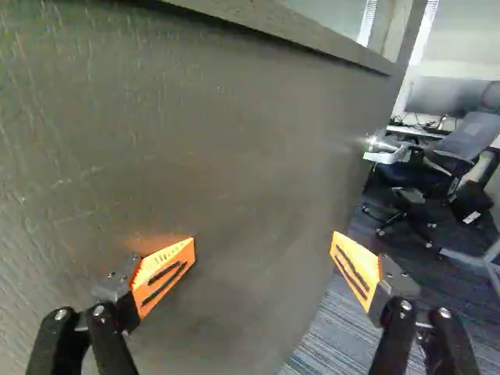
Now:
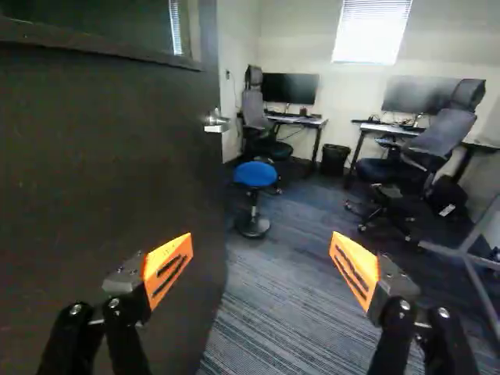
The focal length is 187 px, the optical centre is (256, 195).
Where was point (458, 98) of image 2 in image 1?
[487, 100]
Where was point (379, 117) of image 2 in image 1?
[401, 119]
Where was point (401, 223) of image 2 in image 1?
[422, 229]
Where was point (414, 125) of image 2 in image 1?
[438, 127]
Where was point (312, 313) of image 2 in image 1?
[327, 314]
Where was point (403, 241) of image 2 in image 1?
[424, 247]
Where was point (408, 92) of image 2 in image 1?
[435, 94]
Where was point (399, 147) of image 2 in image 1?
[423, 150]
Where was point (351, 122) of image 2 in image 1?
hidden
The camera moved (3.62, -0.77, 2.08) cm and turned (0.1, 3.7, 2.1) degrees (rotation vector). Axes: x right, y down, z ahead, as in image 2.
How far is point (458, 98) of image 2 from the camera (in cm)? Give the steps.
Same point in image 1: (487, 100)
Lens distortion: too large to triangulate
Depth ≈ 131.6 cm
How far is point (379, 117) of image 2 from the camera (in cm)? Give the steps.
Same point in image 1: (401, 119)
Lens distortion: small
Without the rotation = (401, 119) rotated by (-0.1, -3.7, -2.1) degrees = (380, 118)
Parallax in x = 380 - 379 = 1 px, too small to triangulate
Depth ≈ 238.1 cm
